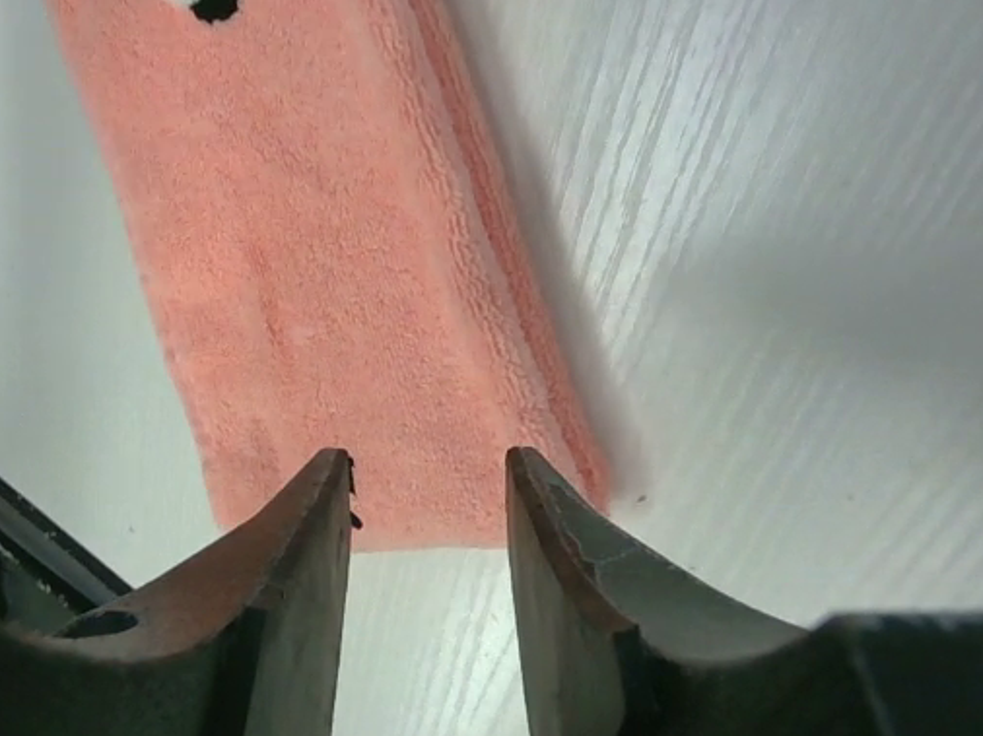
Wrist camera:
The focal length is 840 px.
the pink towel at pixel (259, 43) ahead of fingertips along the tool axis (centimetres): 11.2
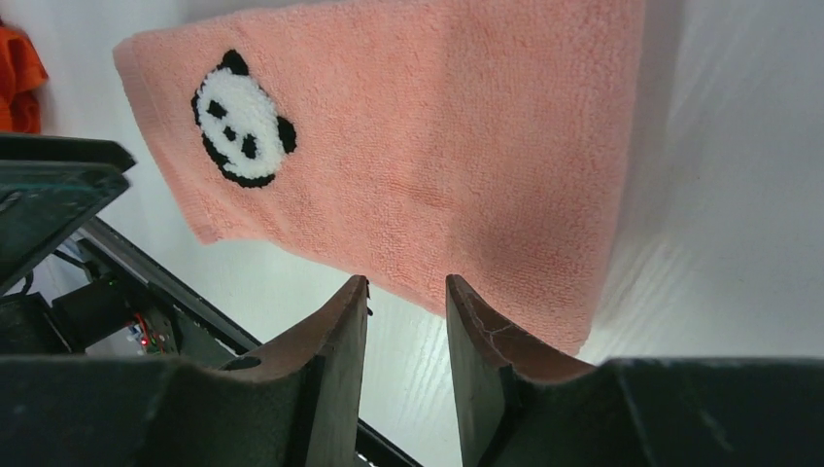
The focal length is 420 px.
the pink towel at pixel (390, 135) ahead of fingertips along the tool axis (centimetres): 5.4
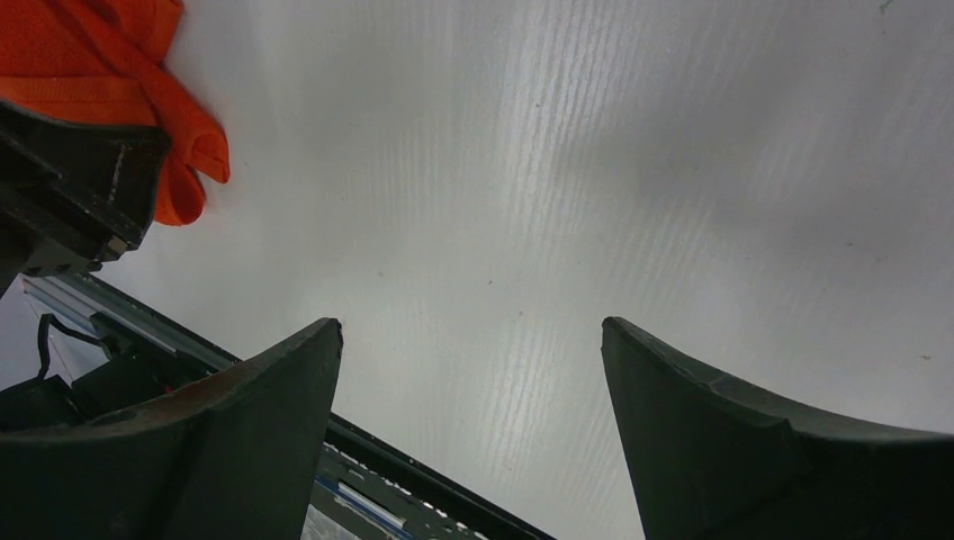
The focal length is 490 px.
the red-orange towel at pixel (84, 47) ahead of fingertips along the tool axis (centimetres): 18.3
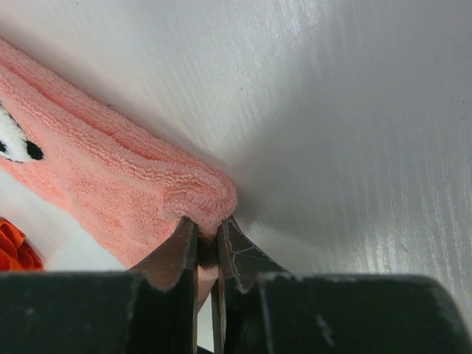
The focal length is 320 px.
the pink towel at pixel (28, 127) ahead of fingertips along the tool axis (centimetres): 3.8
